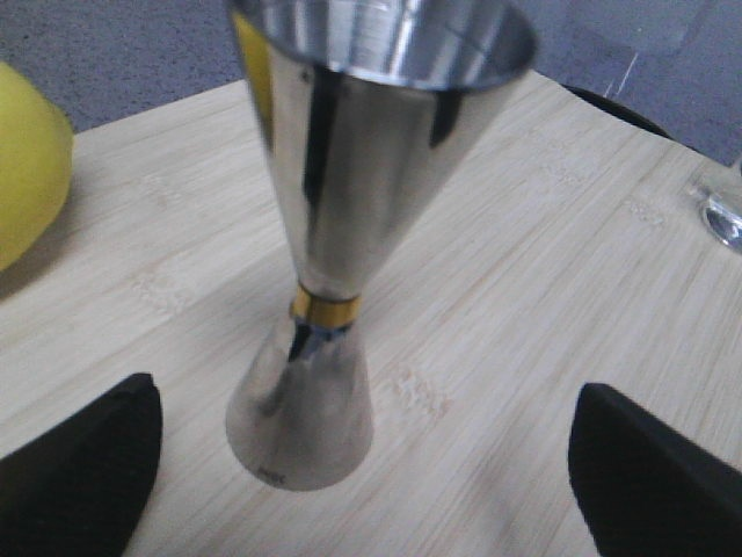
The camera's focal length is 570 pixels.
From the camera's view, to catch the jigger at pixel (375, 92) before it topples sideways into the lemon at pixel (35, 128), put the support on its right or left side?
Left.

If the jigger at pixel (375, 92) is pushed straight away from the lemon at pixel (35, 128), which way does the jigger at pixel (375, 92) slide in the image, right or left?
Right.

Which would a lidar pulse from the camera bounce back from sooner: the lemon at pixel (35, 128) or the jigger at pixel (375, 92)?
The jigger.

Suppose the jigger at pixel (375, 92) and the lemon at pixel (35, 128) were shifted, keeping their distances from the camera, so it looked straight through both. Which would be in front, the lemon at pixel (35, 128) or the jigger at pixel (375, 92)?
The jigger.

